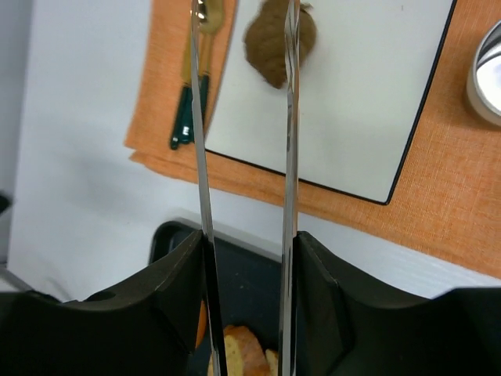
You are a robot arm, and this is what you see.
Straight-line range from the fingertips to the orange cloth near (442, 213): 21.3 cm.
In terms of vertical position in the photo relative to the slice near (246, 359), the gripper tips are further up.
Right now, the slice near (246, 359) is 27.4 cm from the gripper tips.
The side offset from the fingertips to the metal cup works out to 19.8 cm to the right.
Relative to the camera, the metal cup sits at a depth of 25.9 cm.
